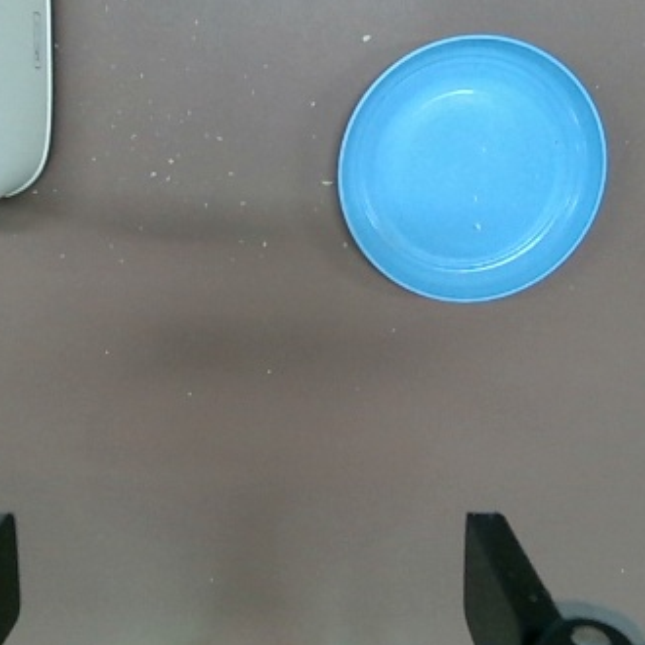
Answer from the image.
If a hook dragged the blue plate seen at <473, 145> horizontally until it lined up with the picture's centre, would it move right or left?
left

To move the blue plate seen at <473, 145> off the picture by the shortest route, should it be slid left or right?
right

